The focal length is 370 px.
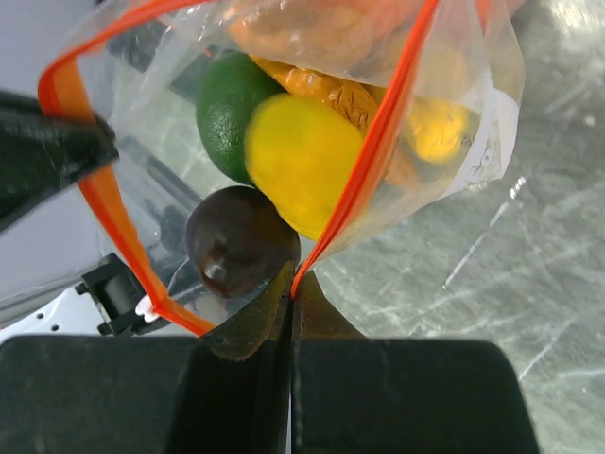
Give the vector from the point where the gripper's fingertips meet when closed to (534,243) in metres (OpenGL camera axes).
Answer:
(0.155, 0.006, -0.097)

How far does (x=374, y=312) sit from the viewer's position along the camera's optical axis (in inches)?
13.65

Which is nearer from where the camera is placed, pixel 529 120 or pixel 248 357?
pixel 248 357

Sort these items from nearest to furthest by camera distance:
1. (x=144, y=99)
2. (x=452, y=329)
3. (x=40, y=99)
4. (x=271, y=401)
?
1. (x=271, y=401)
2. (x=40, y=99)
3. (x=452, y=329)
4. (x=144, y=99)

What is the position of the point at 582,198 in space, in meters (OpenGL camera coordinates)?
(0.165, 0.016, -0.222)

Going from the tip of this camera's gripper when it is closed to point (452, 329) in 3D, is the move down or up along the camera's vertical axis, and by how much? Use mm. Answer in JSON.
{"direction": "down", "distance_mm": 67}

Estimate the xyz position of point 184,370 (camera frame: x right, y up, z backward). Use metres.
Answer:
(-0.011, -0.013, -0.033)

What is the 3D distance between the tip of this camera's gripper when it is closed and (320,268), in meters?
0.226

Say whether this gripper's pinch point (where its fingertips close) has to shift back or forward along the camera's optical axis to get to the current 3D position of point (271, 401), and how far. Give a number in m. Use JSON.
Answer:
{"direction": "back", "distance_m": 0.088}

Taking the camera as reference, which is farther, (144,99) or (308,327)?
(144,99)

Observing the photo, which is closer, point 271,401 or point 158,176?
point 271,401

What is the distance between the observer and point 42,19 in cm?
43.9

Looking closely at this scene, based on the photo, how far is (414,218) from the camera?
11.61 inches

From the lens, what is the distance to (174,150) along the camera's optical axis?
47.1cm

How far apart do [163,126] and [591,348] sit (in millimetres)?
484

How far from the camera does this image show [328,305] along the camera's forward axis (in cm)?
9.8

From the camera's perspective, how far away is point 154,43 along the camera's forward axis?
1.405 ft

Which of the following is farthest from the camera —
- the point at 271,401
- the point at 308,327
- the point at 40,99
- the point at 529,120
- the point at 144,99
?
the point at 144,99

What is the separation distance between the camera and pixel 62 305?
0.350 m

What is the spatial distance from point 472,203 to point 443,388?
0.842 ft

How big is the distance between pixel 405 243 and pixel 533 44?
160mm

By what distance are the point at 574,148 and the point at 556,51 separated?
0.057 metres

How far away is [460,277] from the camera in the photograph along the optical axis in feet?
0.934

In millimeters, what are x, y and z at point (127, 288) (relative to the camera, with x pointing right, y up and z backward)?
(-186, -64, -376)

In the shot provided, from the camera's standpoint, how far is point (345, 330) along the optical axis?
0.268 ft

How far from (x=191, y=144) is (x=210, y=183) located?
0.053 meters

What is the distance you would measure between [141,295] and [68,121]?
1.003ft
